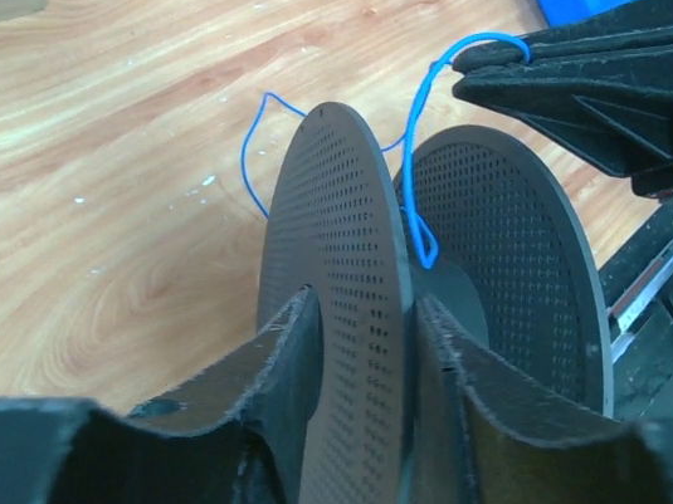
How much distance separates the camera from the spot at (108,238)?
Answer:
30.1 cm
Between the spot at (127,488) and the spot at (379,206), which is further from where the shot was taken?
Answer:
The spot at (379,206)
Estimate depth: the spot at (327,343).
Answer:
17.0 cm
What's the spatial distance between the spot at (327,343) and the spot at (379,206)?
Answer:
4.7 cm
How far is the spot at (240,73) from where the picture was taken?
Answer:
34.6 cm
